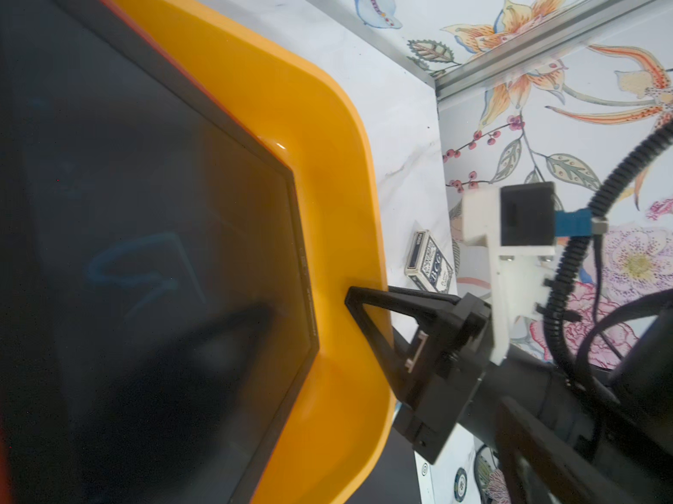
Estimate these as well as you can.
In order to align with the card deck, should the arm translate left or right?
right
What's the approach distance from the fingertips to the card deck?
around 10.6 inches
